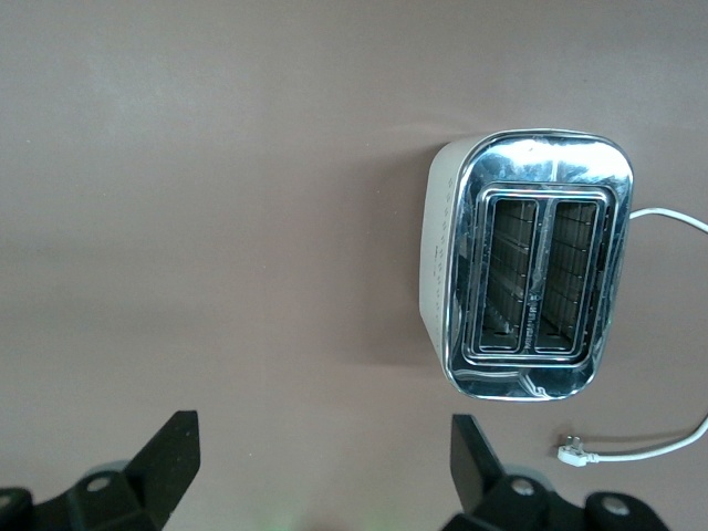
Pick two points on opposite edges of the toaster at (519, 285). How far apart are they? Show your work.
Real size ≈ 24.5 cm
Edge pixels: (509, 399), (534, 129)
Apparent size = √((534 - 509)² + (399 - 129)²) = 271 px
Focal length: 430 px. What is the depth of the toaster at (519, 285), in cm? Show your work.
Distance from the camera = focal length · real size / apparent size = 430 · 24.5 / 271 = 38.9 cm
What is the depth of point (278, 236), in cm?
54.6
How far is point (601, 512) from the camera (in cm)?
9.3
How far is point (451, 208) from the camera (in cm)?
37.6
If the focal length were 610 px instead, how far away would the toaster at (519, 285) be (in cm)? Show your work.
Distance from the camera = focal length · real size / apparent size = 610 · 24.5 / 271 = 55.1 cm
